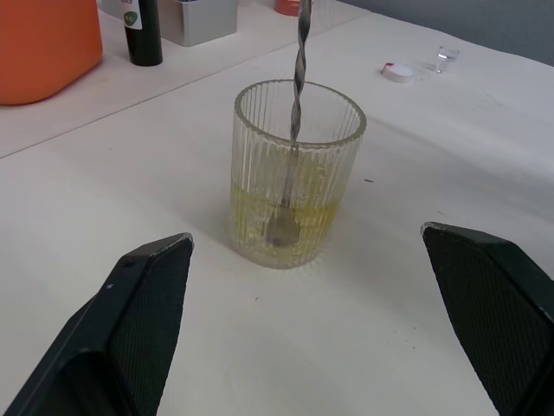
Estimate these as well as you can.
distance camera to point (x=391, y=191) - 28.5 cm.
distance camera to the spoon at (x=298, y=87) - 19.9 cm.
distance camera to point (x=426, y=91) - 44.2 cm.
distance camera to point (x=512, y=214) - 28.1 cm.
